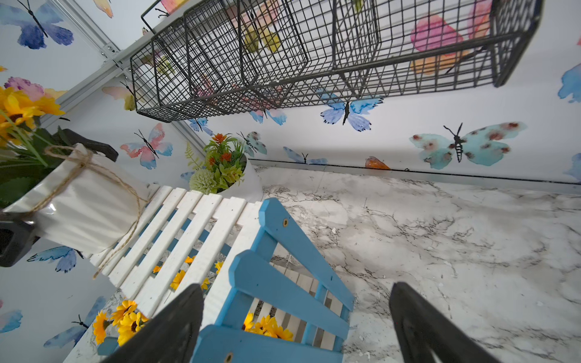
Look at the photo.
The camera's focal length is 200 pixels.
How far apart are the fingertips and the sunflower pot @ 87,217 in centimetres? Format: JSON
=> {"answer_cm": 23}
